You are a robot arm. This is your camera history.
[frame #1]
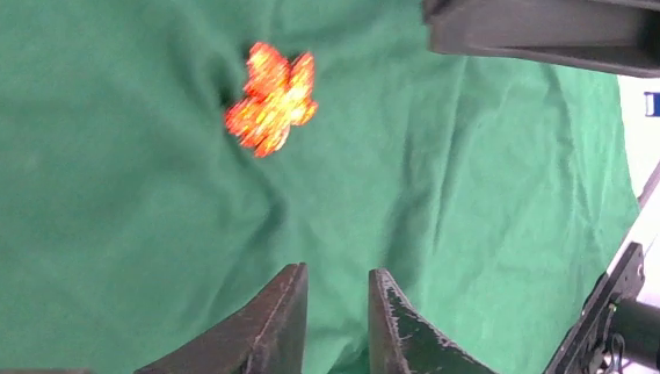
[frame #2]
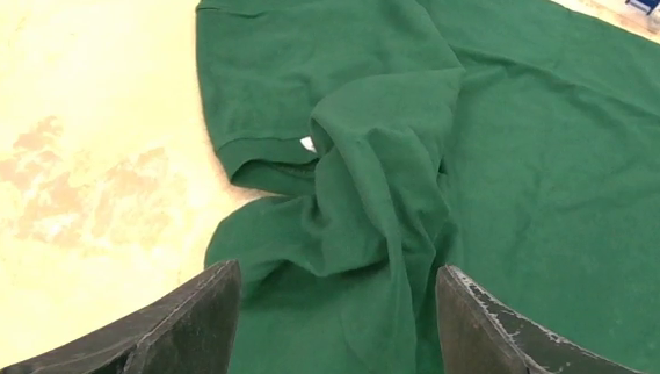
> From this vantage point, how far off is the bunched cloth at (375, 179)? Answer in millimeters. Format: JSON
{"answer_mm": 255}
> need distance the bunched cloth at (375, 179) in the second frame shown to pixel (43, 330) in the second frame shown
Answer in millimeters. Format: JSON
{"answer_mm": 237}
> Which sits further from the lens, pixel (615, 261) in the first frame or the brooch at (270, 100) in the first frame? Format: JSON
{"answer": "pixel (615, 261) in the first frame"}
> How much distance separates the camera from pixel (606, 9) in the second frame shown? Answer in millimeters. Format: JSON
{"answer_mm": 492}
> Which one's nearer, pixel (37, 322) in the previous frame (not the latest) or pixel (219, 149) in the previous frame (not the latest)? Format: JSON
{"answer": "pixel (37, 322) in the previous frame (not the latest)"}
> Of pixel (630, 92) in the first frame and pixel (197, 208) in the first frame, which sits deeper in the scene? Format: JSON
{"answer": "pixel (630, 92) in the first frame"}
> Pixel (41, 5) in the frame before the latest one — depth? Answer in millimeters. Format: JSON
{"answer_mm": 163}
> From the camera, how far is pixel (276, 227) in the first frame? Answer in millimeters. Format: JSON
{"answer_mm": 233}
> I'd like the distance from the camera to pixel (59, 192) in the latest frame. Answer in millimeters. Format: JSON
{"answer_mm": 366}
